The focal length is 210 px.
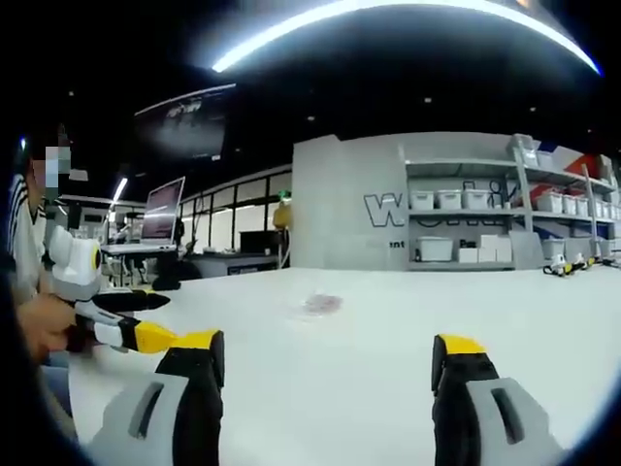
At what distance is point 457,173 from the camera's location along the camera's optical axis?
2077 millimetres

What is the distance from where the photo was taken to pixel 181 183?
0.576 m

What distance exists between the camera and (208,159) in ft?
1.908

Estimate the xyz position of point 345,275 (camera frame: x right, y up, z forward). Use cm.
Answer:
(10.8, -15.0, 92.5)

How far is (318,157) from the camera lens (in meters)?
2.921

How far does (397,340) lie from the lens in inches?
9.98

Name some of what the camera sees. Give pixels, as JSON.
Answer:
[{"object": "small clear bag", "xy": [319, 305]}]

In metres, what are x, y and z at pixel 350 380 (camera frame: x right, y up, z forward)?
(0.028, -0.136, 0.170)

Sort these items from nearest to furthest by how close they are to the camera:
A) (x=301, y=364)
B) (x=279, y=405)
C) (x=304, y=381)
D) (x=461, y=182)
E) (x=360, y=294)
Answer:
(x=279, y=405)
(x=304, y=381)
(x=301, y=364)
(x=360, y=294)
(x=461, y=182)

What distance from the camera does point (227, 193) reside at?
4411 mm

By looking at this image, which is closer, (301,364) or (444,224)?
(301,364)

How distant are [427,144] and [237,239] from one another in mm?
4028

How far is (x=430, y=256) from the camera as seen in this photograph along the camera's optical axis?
6.825ft

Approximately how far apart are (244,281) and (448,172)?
250.1cm

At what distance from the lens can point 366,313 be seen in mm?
386

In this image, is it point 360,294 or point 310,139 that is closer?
point 360,294

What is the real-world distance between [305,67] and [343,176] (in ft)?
5.345

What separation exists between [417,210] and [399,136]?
1324 mm
